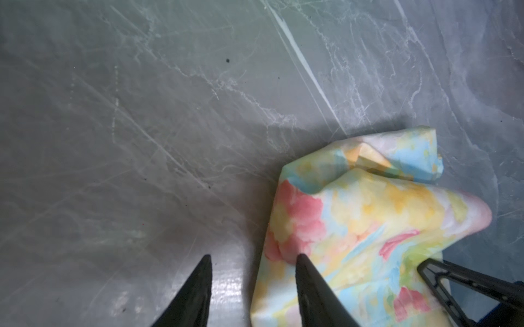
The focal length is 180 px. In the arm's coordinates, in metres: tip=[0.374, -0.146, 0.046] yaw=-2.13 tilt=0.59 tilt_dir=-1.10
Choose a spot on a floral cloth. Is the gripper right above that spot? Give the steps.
Floral cloth: pixel (368, 221)
Spot straight below the gripper: (238, 241)
Gap right in the image ≈ 0.064 m
Gap up in the image ≈ 0.018 m
Image right, in the arm's axes = (cos(yaw), sin(yaw)) = (cos(-2.13), sin(-2.13)) = (-0.531, -0.848)
Image up, in the arm's axes = (-sin(yaw), cos(yaw)) = (0.848, -0.531)
Move = gap right × image right + gap up × image up = 0.064 × (-0.531, -0.848) + 0.018 × (0.848, -0.531) = (-0.019, -0.064) m
New position = tip + move = (0.374, -0.146) + (-0.019, -0.064) = (0.355, -0.210) m
Length of the move = √((-0.019)² + (-0.064)²) = 0.067 m
Lined up (within 0.02 m)? 0.067 ≥ 0.02, so no
